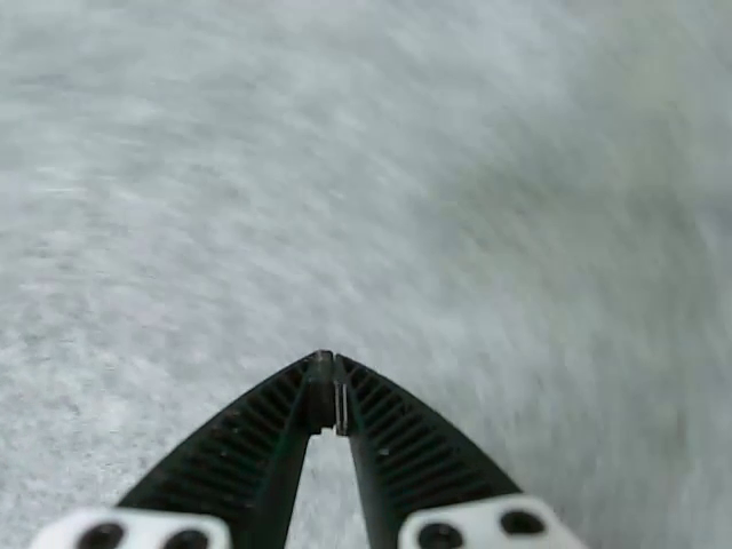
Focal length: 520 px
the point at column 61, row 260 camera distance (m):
0.20
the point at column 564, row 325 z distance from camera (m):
0.20
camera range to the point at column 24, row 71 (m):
0.18
